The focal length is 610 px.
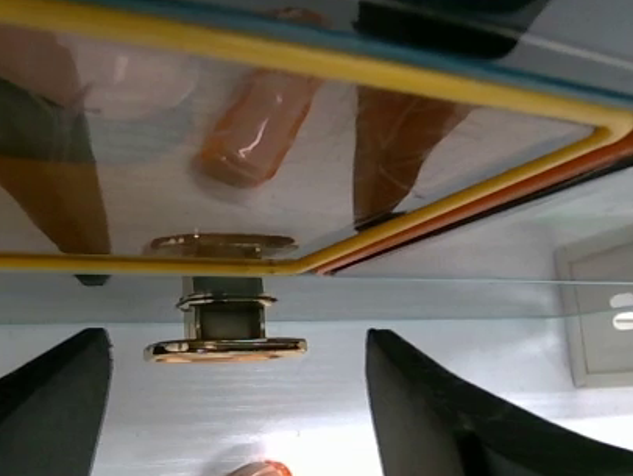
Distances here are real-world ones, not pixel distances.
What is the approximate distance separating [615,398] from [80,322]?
229 mm

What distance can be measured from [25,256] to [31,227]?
15 millimetres

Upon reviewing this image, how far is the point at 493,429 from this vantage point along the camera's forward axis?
84 mm

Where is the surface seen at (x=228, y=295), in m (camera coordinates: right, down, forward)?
(-0.019, 0.013, 0.132)

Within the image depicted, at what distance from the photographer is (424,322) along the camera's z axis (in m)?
0.233

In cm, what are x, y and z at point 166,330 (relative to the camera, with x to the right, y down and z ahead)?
(-4.7, 2.9, 18.5)

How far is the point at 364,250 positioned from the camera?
0.338 ft

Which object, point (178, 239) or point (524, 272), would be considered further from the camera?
point (524, 272)

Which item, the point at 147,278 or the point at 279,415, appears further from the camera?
the point at 279,415

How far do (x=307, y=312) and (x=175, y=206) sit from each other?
11.5 centimetres

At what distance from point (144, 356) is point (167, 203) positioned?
117mm

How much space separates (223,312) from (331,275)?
0.096 feet

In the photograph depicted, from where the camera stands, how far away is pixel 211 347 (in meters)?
0.138

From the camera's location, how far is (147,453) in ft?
0.569

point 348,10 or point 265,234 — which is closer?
point 348,10

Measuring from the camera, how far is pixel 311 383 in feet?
0.674

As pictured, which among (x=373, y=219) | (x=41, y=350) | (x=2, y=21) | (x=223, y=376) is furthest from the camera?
(x=223, y=376)

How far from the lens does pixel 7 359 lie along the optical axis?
161mm

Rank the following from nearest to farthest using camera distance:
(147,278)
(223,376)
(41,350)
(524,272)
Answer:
(147,278)
(524,272)
(41,350)
(223,376)

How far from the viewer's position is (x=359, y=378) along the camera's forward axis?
0.705ft

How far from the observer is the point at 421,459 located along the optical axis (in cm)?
9.9

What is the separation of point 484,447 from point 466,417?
0.012 m

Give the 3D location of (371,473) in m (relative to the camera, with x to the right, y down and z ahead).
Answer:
(0.019, 0.081, 0.208)
